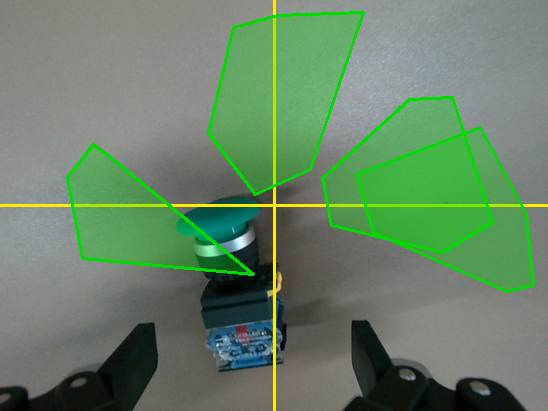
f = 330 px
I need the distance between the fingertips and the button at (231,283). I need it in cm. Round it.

3 centimetres

